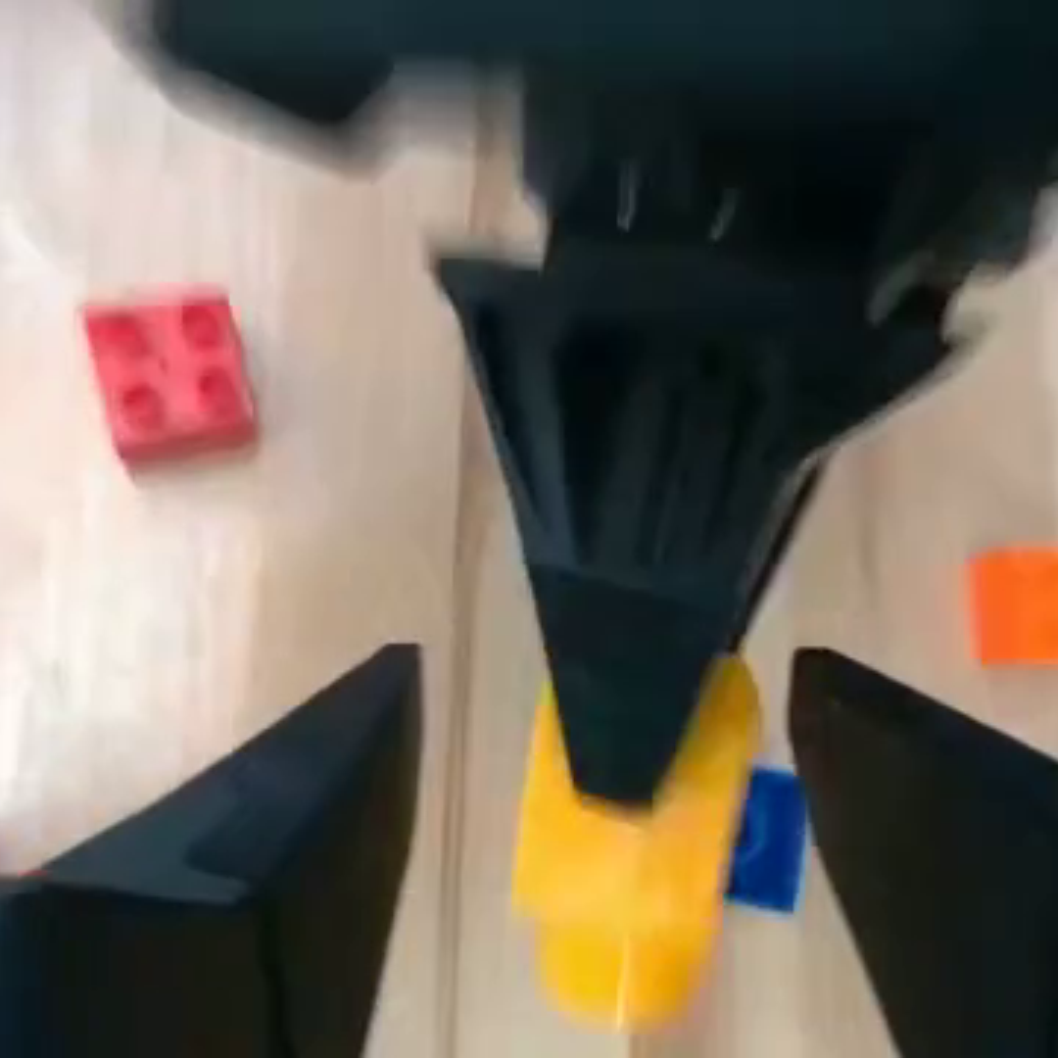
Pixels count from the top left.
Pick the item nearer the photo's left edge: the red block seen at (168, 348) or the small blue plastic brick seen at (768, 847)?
the red block
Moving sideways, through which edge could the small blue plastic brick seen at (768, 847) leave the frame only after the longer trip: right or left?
left
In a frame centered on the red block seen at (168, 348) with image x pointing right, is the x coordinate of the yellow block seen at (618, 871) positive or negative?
positive
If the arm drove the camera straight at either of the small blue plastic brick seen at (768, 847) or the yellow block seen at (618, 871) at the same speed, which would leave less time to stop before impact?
the yellow block
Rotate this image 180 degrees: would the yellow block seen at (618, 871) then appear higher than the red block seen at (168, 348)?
yes
